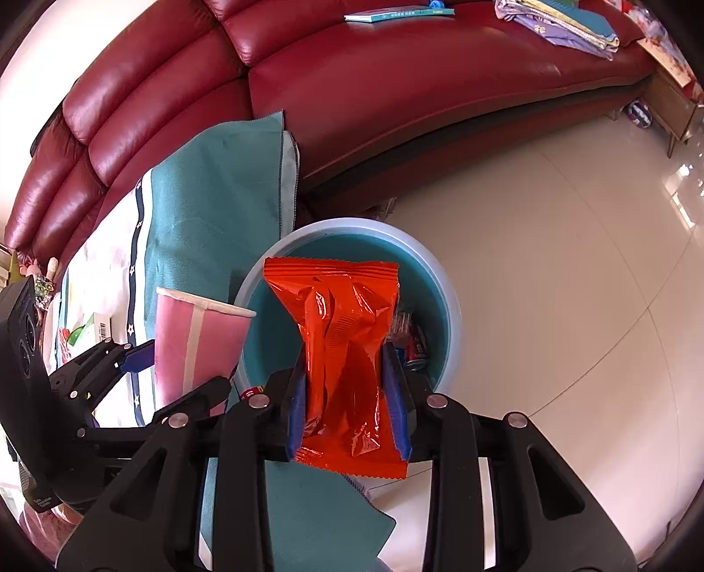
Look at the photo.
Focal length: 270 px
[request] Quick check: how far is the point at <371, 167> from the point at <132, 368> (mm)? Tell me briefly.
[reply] About 506 mm.
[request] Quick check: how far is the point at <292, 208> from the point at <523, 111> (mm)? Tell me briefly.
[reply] About 598 mm.
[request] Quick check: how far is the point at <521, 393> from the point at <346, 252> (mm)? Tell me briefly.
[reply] About 549 mm.
